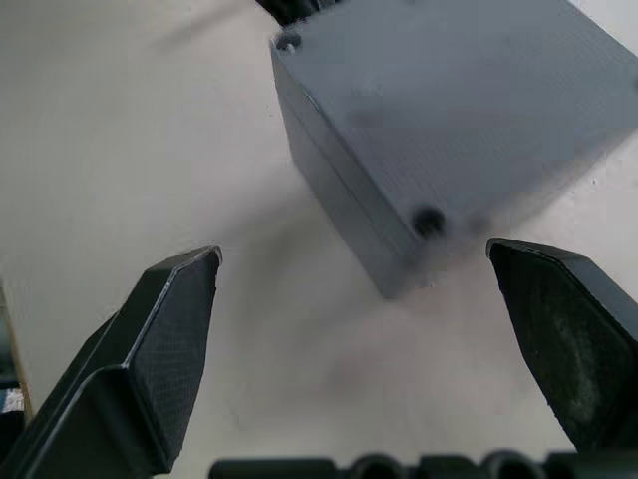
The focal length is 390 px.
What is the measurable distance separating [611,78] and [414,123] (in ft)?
0.152

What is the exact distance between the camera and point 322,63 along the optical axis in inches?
3.88

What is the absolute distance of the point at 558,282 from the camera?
74mm

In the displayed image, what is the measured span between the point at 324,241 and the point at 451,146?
0.060 meters

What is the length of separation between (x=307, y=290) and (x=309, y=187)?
40mm

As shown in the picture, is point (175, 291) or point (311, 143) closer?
point (175, 291)

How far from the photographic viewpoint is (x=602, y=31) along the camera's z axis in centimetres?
9.4

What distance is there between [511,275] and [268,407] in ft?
0.247

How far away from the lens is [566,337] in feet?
0.237

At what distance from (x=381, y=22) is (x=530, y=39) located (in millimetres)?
38

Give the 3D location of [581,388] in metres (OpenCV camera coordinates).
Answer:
(0.047, 0.027, 0.069)

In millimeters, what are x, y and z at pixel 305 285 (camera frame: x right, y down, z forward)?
(-4, 16, 129)

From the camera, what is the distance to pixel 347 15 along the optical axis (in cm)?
10.5

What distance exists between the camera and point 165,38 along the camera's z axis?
7.09 inches

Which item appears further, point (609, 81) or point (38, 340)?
point (38, 340)

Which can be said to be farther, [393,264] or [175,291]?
[393,264]

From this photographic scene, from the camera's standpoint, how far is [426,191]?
0.276 feet

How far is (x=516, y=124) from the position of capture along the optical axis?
88mm

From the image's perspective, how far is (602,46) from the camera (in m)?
0.092

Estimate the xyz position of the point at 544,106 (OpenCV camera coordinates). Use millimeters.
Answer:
(52, -30, 88)

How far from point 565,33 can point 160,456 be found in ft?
0.419
